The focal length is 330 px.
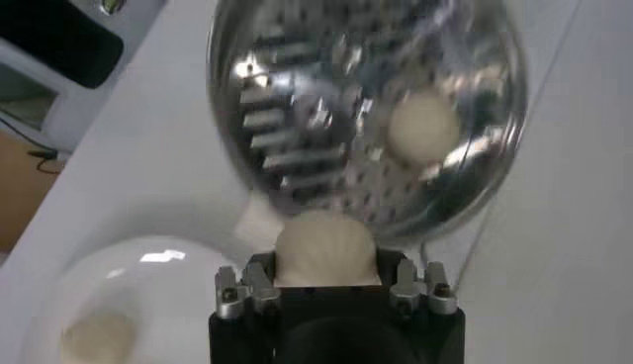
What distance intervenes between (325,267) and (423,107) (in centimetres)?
19.5

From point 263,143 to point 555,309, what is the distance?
1.884ft

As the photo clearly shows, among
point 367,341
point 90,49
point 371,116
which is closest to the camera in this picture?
point 367,341

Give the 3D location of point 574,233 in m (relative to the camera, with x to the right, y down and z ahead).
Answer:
(0.444, 0.084, 0.568)

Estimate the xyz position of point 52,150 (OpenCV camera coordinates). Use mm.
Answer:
(-769, -101, 935)

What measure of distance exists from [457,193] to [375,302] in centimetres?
20.2

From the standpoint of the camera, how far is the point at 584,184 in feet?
1.882

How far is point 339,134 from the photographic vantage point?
0.348m

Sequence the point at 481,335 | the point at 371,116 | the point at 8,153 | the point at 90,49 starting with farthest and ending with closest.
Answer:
the point at 8,153, the point at 90,49, the point at 481,335, the point at 371,116

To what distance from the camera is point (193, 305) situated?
45.2 cm

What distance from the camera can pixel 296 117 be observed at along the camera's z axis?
1.123ft

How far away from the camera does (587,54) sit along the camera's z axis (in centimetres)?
57.4

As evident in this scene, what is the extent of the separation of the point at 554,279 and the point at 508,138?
40.7 cm

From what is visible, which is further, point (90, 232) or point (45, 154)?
point (45, 154)

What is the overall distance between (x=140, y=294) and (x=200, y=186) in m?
0.164

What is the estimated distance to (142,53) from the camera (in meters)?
0.455

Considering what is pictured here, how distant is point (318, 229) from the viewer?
0.231m

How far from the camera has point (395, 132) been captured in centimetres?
33.9

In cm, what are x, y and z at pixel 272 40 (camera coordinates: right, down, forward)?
(-4.9, -15.1, 33.8)

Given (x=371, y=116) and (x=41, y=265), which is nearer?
(x=371, y=116)

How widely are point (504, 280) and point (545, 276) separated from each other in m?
0.078

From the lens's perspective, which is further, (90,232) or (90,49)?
(90,49)

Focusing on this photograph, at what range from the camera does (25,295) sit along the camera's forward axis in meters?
0.421
